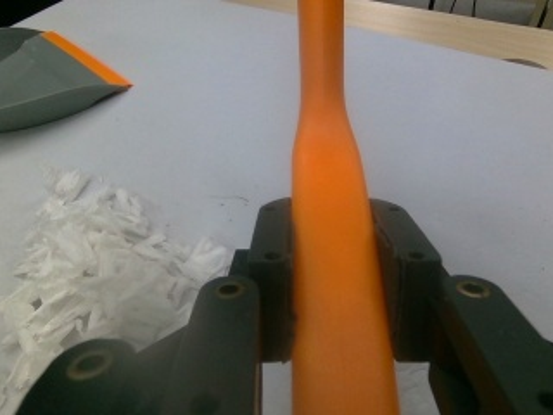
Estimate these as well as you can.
What's the depth of the dustpan at 0,78 in this frame in centimetres? No need to be exact. Don't use digits.
=> thirty-nine centimetres
How far is the scraps at 85,260 from me, looking through this camera in centimetres? No need to be exact. Don't use digits.
=> twenty centimetres
Give me the direct distance from the dustpan at 0,78 to the scraps at 85,260. (in centimetres) No need to be exact. Don't use digits.
=> thirty centimetres
Given 80 centimetres, is the spot at 99,49 nearer the camera than that? Answer yes or no.
=> yes
Could you estimate how far the spot at 95,172 is from the camera in centimetres? No need to be exact. Don't use digits.
=> twenty-seven centimetres
